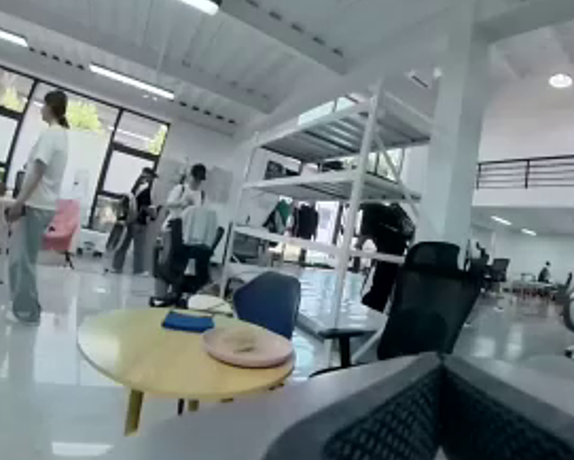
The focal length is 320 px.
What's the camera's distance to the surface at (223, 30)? 3.50 m.
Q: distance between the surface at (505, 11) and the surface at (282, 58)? 2.77 m.
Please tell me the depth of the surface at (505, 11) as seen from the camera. 1.50 m.
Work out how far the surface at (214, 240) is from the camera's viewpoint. 3.58 m.
